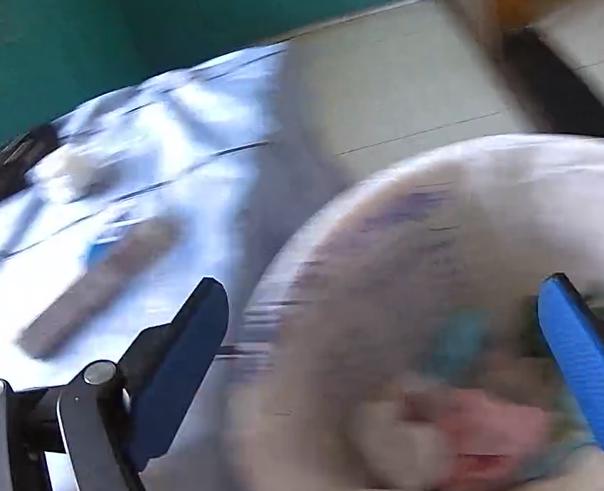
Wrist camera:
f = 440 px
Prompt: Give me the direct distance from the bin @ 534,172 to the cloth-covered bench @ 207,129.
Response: 26.1 centimetres

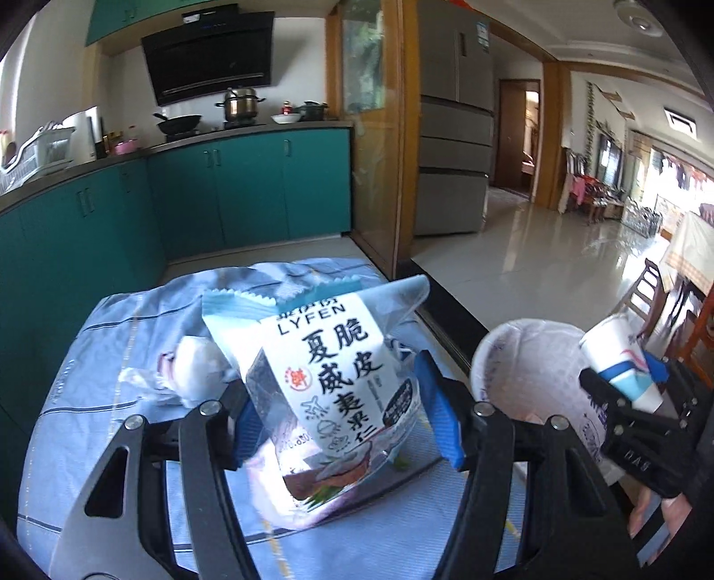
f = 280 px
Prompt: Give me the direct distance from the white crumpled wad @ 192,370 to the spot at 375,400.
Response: 18.6 centimetres

